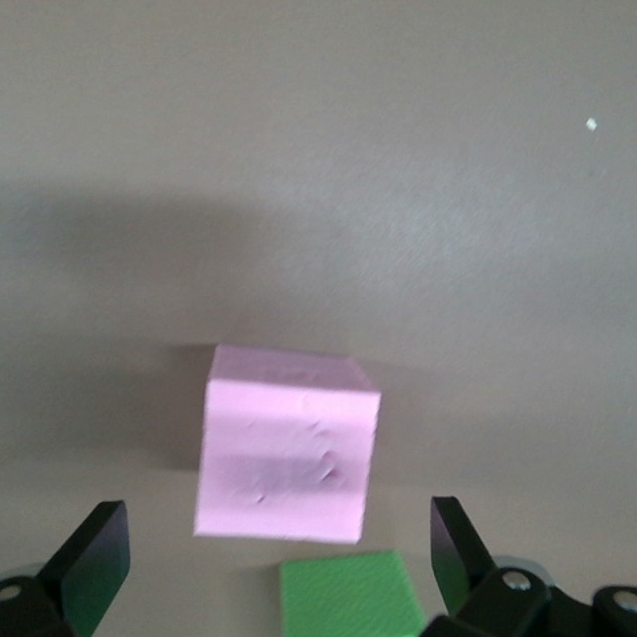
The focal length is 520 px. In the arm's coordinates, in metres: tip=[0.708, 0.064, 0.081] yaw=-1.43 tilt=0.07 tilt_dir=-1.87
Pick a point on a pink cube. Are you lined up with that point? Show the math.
Pink cube: pixel (287, 443)
Where the gripper would land: (279, 468)
Gap right in the image: about 0.003 m
Gap up in the image: about 0.010 m
Image right, in the arm's axes = (cos(yaw), sin(yaw)) = (cos(-1.43), sin(-1.43)) = (0.140, -0.990)
Image up, in the arm's axes = (-sin(yaw), cos(yaw)) = (0.990, 0.140)
Move = gap right * image right + gap up * image up = 0.003 * (0.140, -0.990) + 0.010 * (0.990, 0.140) = (0.010, -0.002) m
Target = tip + move = (0.708, 0.064) + (0.010, -0.002) = (0.718, 0.062) m
Distance to move = sqrt(0.010^2 + (-0.002)^2) = 0.010 m
Lined up (within 0.02 m)? 0.010 < 0.02, so yes
